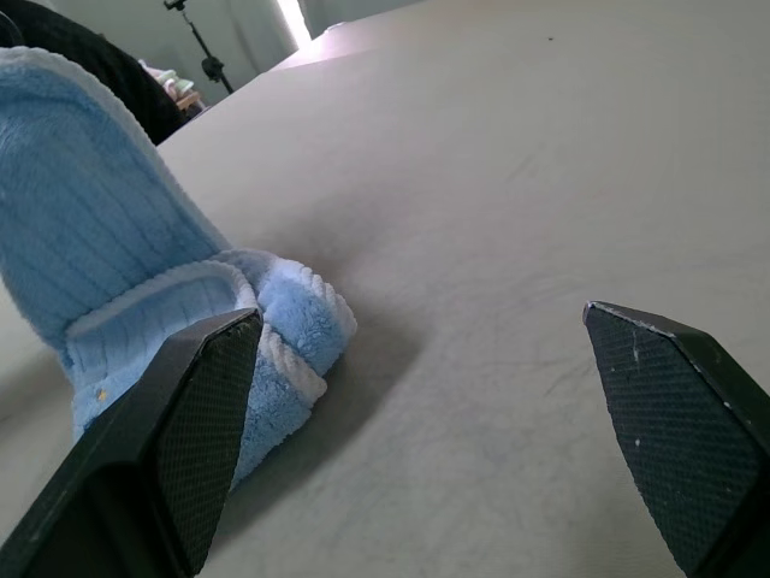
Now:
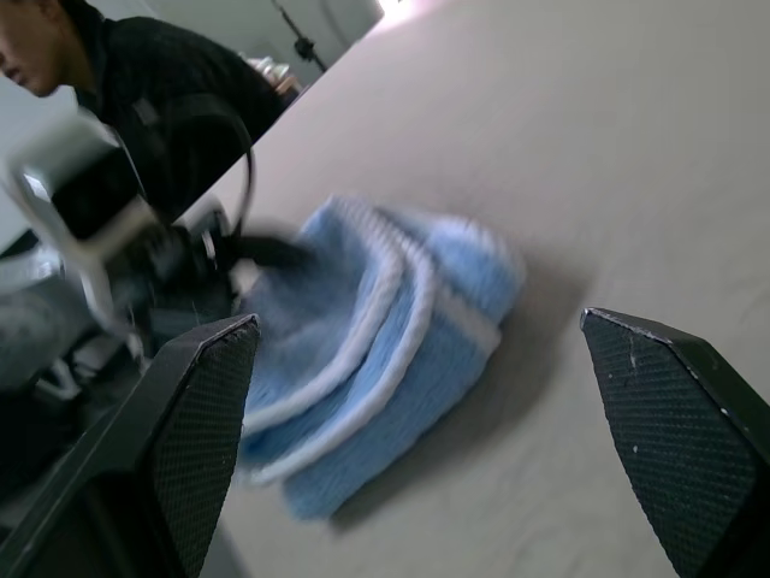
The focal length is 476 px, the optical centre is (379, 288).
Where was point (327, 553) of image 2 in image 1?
out of view
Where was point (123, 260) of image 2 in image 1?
out of view
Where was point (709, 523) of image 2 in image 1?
on the gripper
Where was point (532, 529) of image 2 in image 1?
out of view
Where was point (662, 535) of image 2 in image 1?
on the gripper
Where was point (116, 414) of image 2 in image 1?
on the gripper
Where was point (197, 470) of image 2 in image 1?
on the gripper
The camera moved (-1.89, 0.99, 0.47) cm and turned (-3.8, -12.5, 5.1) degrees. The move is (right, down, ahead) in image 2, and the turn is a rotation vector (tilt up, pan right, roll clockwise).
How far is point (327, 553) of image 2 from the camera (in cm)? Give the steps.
Match in image 1: out of view, so can't triangulate
Depth by eye ~ 18.4 cm
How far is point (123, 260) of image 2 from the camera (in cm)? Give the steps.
Match in image 1: out of view, so can't triangulate
Depth by eye ~ 22.1 cm
